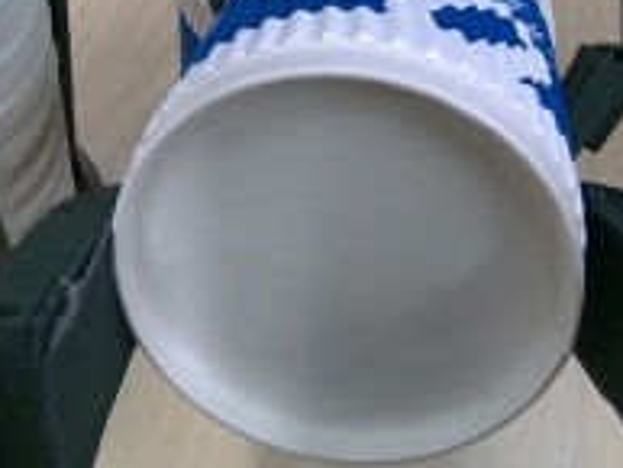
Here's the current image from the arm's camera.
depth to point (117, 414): 250 mm
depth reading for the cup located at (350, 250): 83 mm
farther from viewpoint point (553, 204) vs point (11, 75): Point (11, 75)
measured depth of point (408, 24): 76 mm
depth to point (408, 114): 73 mm
